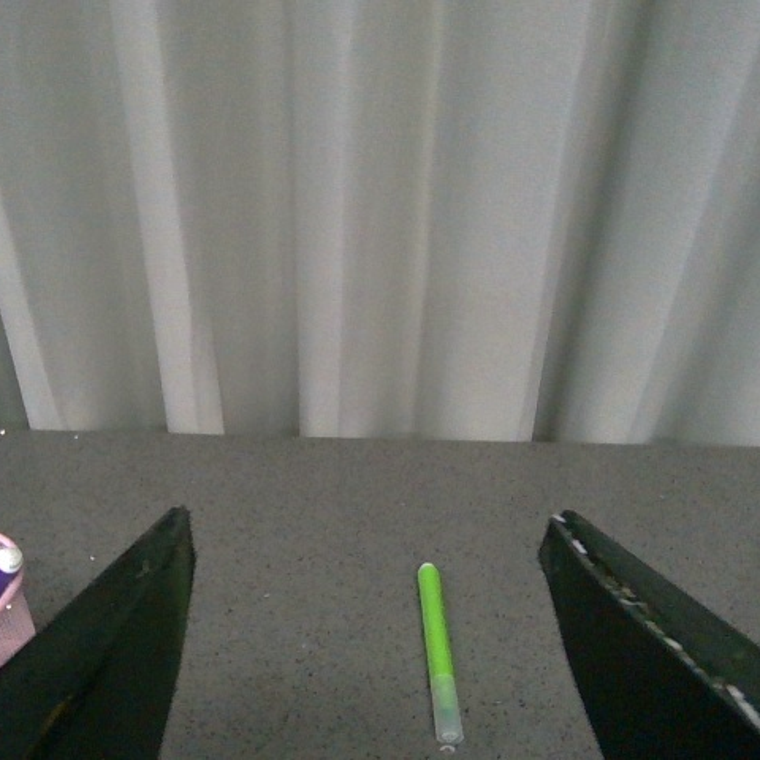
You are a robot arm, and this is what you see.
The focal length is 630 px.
left/right + up/down from the gripper axis to the green marker -> 7.8 centimeters to the right / 28.5 centimeters down
What distance lies between the purple pen and the tips of the gripper? -> approx. 29.4 centimeters
Along the approach axis only, how far from the fingertips to the green marker? -> approx. 21.1 centimeters
